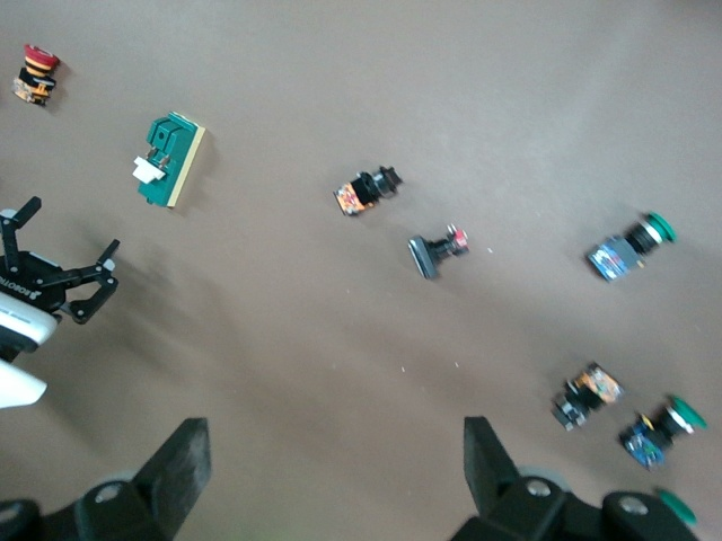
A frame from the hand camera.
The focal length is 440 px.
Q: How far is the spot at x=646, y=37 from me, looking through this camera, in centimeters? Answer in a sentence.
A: Seen from the camera, the spot at x=646, y=37 lies at a depth of 44.3 centimeters.
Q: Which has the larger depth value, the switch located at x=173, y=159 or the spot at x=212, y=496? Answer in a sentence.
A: Given the switch located at x=173, y=159 and the spot at x=212, y=496, the farther one from the lens is the spot at x=212, y=496.
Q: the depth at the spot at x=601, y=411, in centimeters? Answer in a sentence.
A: The depth of the spot at x=601, y=411 is 49.9 centimeters.
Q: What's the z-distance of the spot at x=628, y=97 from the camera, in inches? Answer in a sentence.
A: The z-distance from the camera to the spot at x=628, y=97 is 17.8 inches.
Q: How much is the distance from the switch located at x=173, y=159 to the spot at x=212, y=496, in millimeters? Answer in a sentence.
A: The distance from the switch located at x=173, y=159 to the spot at x=212, y=496 is 505 millimeters.
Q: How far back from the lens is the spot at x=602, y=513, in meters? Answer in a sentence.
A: The spot at x=602, y=513 lies at roughly 0.099 meters from the camera.
